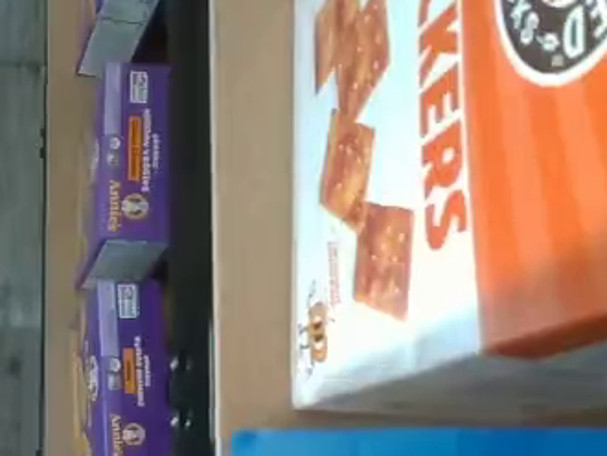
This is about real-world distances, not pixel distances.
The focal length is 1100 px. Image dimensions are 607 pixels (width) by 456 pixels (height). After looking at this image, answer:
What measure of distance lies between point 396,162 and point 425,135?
1.7cm

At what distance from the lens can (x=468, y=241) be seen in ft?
0.74

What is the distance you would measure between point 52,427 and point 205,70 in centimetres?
61.0

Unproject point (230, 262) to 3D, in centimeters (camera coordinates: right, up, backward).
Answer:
(-2.2, -1.0, -34.1)

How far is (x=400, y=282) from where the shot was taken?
0.26 metres

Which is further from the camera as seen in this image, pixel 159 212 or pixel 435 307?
pixel 159 212

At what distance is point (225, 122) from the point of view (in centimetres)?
35.2

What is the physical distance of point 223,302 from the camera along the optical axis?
13.27 inches

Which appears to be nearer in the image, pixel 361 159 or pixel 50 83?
pixel 361 159

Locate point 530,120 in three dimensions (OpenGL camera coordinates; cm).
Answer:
(4.0, 1.9, -20.5)

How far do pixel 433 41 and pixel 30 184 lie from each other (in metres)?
0.82

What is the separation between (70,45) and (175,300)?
0.67 metres

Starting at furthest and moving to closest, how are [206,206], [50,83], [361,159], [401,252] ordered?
[50,83] > [206,206] > [361,159] > [401,252]

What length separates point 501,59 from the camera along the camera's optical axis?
0.22 meters

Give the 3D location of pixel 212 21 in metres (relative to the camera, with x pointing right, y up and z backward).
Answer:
(-0.030, 0.066, -0.363)

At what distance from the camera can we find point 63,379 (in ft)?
3.04

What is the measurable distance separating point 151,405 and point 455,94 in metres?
0.55

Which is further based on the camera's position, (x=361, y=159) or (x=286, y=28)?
(x=286, y=28)

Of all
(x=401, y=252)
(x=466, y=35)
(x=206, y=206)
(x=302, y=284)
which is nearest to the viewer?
(x=466, y=35)

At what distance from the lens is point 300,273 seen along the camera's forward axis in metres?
0.33

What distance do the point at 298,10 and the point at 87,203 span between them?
0.52 metres

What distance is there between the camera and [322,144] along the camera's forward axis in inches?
12.60

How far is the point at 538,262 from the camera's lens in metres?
0.20
